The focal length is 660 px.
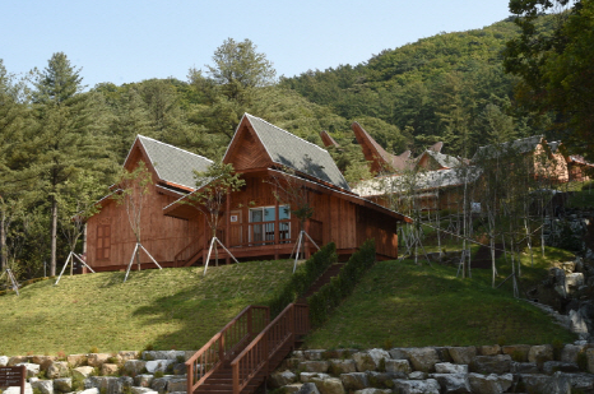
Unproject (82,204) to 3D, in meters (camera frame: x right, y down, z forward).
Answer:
(-10.01, 0.36, 30.24)

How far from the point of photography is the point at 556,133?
966 inches

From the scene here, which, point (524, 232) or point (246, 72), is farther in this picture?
point (246, 72)

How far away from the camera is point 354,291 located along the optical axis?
21483 millimetres

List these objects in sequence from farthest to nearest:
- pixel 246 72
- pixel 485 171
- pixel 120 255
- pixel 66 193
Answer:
pixel 246 72 > pixel 66 193 > pixel 120 255 > pixel 485 171

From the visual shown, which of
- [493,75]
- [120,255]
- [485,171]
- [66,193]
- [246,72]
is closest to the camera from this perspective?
[485,171]

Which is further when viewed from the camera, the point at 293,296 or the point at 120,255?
the point at 120,255

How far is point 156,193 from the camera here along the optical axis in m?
30.3

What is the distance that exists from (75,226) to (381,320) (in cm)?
2020

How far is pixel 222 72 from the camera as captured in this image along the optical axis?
46.9 meters

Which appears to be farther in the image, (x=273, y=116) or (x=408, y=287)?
(x=273, y=116)

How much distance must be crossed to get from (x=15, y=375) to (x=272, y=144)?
15.2m

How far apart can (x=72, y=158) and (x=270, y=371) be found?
80.8ft

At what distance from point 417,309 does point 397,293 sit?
187cm

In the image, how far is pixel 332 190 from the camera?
26538 mm

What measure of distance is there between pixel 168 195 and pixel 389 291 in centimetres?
1282

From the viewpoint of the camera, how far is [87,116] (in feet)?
133

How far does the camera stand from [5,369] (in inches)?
617

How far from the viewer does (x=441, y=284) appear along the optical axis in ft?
68.3

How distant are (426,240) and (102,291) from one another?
18.1m

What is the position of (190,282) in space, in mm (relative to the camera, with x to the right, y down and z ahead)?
(-3928, 3146, 24161)

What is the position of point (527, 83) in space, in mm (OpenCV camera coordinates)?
(7033, -3478, 20376)

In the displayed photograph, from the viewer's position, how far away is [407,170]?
2859 centimetres
